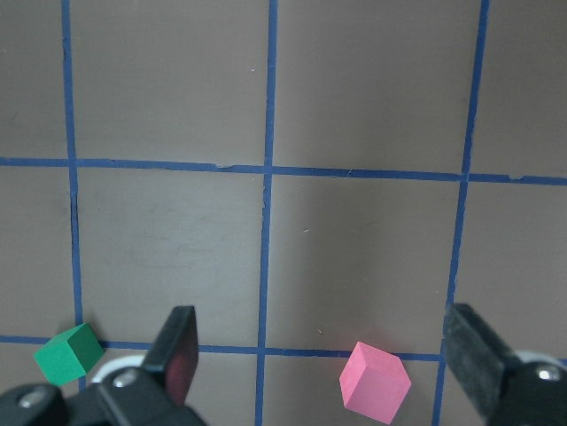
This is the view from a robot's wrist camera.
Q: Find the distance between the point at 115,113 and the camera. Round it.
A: about 49 centimeters
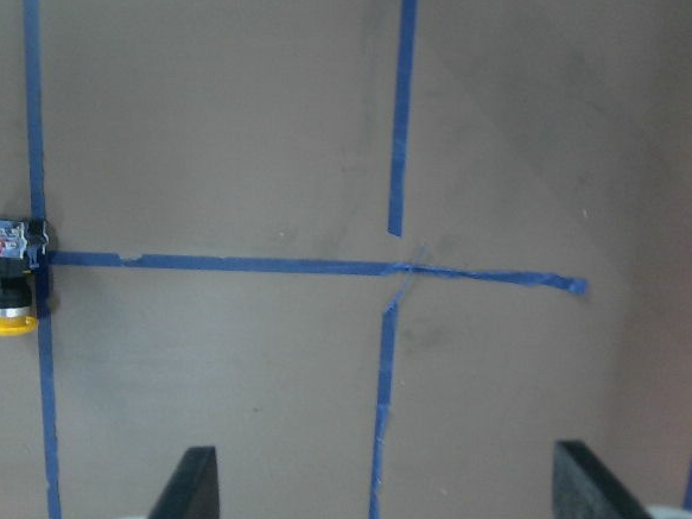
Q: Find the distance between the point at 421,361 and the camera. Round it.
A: about 39 centimeters
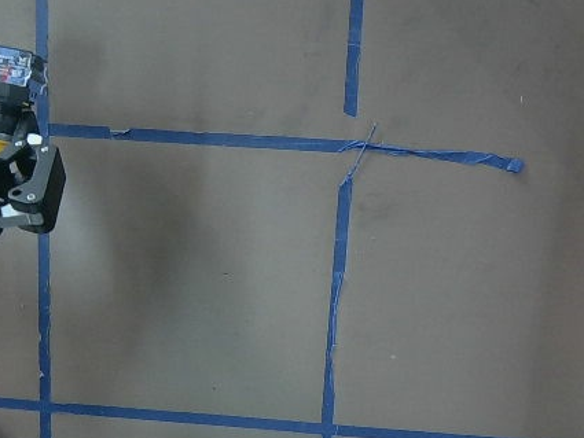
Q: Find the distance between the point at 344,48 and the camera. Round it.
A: about 48 centimeters
